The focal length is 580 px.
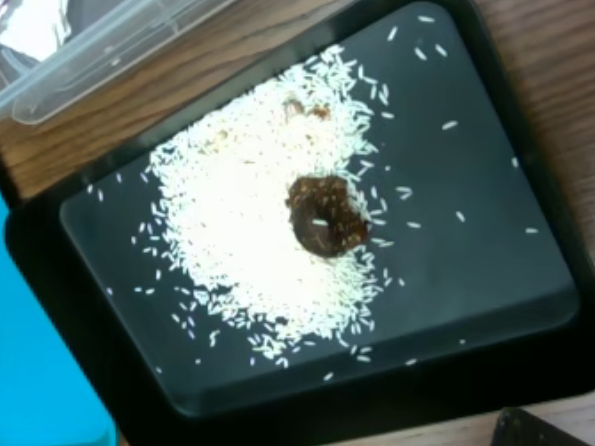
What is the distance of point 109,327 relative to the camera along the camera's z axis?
359 millimetres

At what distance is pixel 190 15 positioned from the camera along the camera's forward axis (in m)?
0.28

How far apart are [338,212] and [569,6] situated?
0.13 meters

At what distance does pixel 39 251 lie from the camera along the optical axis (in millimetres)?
334

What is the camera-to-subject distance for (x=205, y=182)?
31.0 cm

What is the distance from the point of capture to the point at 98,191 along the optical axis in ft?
1.08

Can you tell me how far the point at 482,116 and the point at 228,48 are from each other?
0.12m

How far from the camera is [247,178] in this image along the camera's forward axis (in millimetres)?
302

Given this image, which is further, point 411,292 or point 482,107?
point 411,292

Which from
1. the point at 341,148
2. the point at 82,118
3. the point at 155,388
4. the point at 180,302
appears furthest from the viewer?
the point at 155,388

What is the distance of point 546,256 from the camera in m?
0.28

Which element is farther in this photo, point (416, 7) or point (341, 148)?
point (341, 148)

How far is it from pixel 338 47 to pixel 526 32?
0.08 meters

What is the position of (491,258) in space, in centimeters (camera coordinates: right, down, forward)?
(9.0, 1.7, 28.9)

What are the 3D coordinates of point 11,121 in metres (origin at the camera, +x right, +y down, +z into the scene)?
(-0.176, -0.063, 0.333)

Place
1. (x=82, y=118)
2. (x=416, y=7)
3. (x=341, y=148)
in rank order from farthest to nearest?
1. (x=82, y=118)
2. (x=341, y=148)
3. (x=416, y=7)

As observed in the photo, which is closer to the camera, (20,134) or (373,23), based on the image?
(373,23)

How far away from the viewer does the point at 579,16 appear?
24.7 cm

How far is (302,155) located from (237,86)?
0.05 meters

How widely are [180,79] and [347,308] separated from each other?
15.0 cm

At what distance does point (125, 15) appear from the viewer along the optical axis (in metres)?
0.19

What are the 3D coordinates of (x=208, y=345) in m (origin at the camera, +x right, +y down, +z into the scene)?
(-0.055, 0.075, 0.351)

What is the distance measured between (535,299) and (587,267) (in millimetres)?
35
